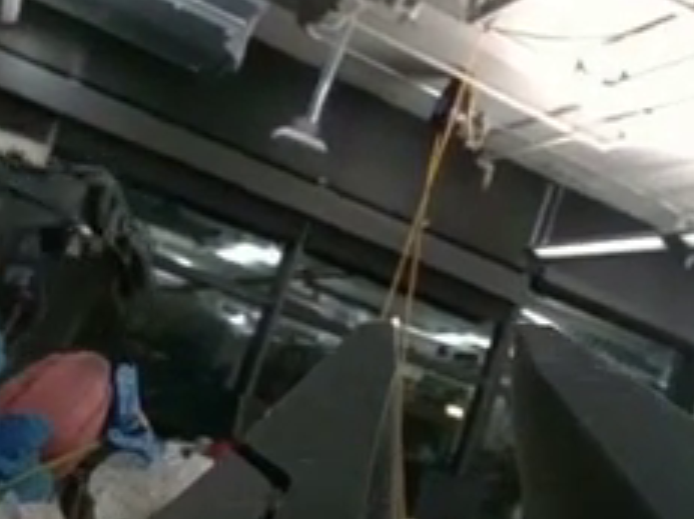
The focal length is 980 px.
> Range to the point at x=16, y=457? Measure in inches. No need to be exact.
11 in
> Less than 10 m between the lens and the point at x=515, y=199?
yes
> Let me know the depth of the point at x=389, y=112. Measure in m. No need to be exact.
5.08 m
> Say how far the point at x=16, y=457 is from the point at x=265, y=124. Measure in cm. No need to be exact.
473 cm
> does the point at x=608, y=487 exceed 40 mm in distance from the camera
yes
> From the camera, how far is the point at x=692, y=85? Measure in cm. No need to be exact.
382 cm
